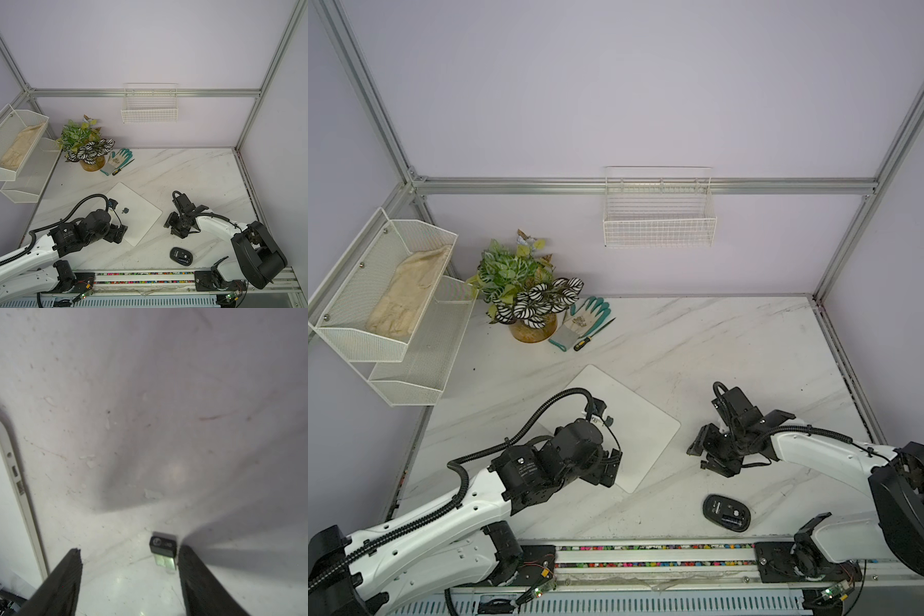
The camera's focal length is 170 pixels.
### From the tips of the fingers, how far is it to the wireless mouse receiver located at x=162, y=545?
Measured at the fingertips, my distance to the wireless mouse receiver located at x=162, y=545 is 0.019 m.

